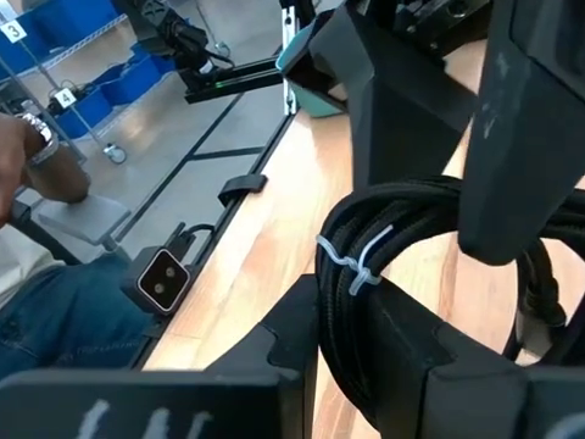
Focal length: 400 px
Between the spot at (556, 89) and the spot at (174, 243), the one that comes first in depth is the spot at (556, 89).
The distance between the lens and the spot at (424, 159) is 0.110m.
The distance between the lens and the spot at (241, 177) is 0.456m.
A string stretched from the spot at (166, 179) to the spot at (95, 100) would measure 0.921m.
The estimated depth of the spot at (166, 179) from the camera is 2.341m.
